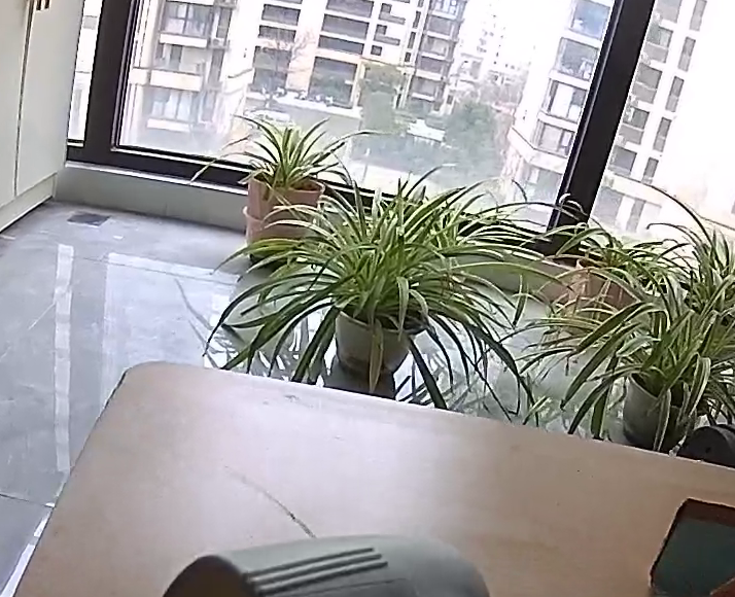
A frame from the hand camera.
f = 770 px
> Camera-to-spot at (276, 104) range in centimetres?
179.8
> How far back from the lens is the spot at (342, 88) in centimetres?
178.1
> Which of the spot at (148, 576) and the spot at (98, 202) is at the front, depth-wise?
spot at (148, 576)
> Tell me how far into the scene the spot at (468, 443) sits, measured from the camera. Answer in centimetres.
42.2
